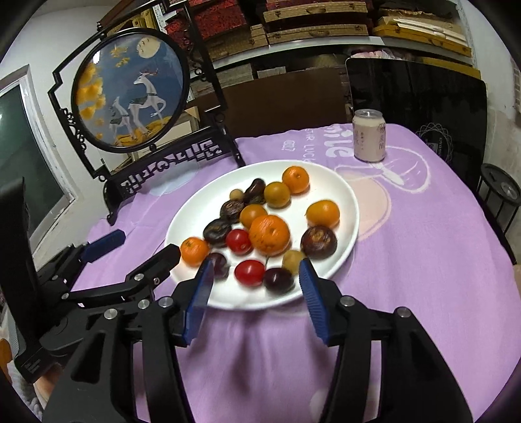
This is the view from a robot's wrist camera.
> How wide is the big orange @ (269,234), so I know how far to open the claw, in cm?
approximately 4.4 cm
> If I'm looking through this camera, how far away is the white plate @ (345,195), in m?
approximately 0.237 m
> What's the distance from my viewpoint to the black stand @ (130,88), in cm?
approximately 31.4 cm
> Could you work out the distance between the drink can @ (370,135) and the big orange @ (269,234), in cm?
approximately 25.4 cm
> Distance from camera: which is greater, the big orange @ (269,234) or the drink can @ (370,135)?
the drink can
